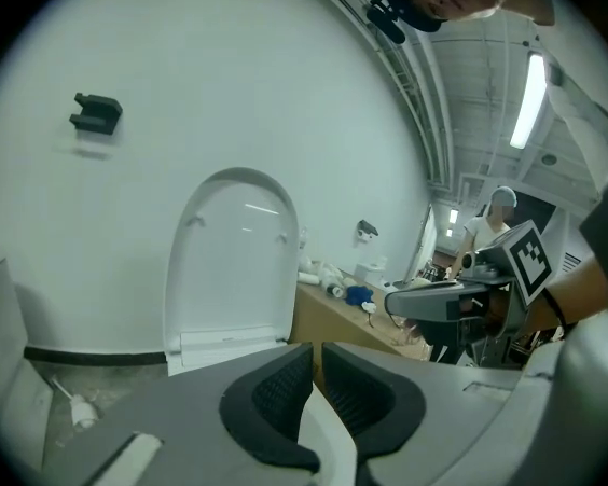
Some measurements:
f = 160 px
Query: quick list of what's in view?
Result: A toilet with its lid up, a wall-mounted black bracket, a side surface with assorted items, another handheld gripper with a square marker, and people.
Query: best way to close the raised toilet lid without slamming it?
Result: hold its edge, lower slowly
Query: Is the spot at (347, 390) nearer to the camera than the spot at (265, 330), or the other way round?
Result: spot at (347, 390)
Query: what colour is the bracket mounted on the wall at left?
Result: black or dark grey
